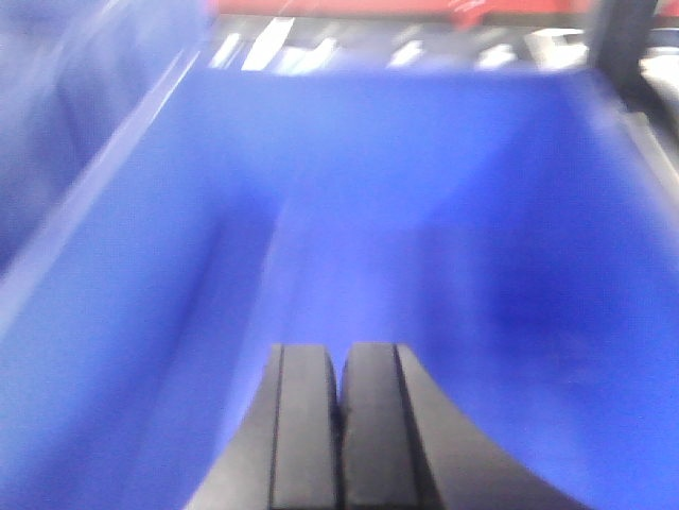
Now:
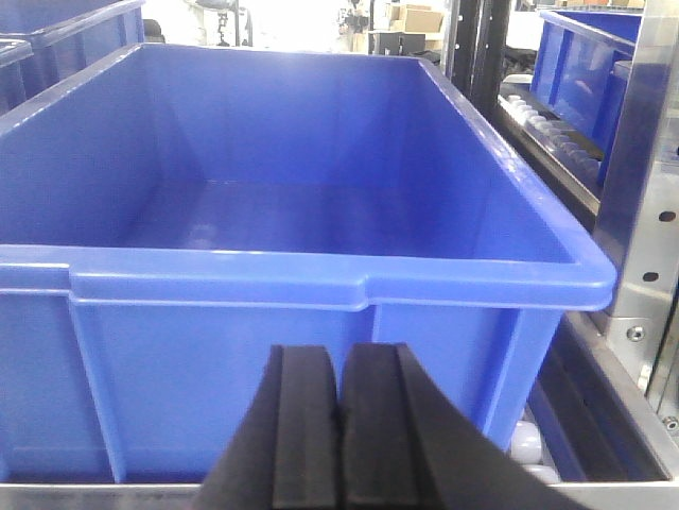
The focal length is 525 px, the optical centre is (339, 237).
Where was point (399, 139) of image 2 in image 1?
[528, 177]
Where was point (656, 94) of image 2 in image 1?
out of view
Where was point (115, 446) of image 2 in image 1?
out of view
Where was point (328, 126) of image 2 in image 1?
[432, 161]
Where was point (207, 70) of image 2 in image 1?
[277, 97]
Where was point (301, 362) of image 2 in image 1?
on the gripper
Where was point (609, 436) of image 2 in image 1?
out of view
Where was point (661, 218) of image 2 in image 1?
out of view
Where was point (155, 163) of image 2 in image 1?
[217, 208]
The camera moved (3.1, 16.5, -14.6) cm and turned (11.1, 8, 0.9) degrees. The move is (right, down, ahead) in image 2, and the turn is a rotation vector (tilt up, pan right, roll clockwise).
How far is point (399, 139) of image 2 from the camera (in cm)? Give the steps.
Match in image 1: (528, 177)
Lens distortion: small
Corrected for the turn = (528, 177) rotated by (-11.1, -8, -0.9) degrees = (448, 277)
Parallax in y = 277 - 139 = 138 px
Pixels from centre = 277 - 237 = 40 px
Depth = (focal length * move down - pixels from centre * move ahead) / parallax = (525 * 16.5 - 40 * (-14.6)) / 138 = (8662.5 - (-584)) / 138 = 9246.5 / 138 = 67.0 cm
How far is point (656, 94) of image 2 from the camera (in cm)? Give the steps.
Match in image 1: out of view, so can't triangulate
Depth: about 36.9 cm
